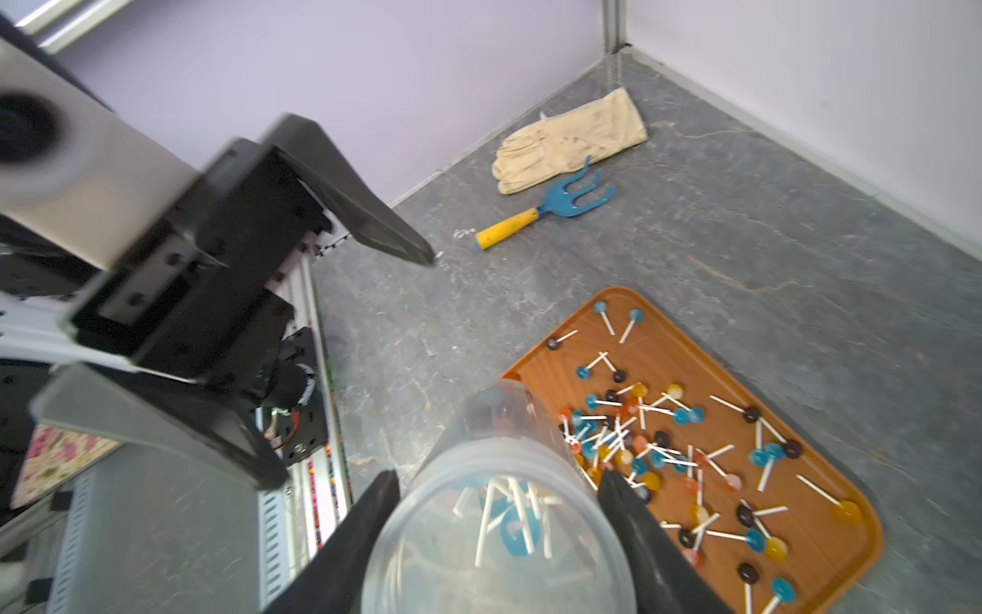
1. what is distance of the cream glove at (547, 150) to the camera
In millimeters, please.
578 millimeters
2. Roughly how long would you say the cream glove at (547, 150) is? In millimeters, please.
245 millimeters
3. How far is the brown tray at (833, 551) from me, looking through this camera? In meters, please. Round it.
0.28 meters
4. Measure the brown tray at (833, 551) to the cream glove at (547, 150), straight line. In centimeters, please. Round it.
55 centimeters
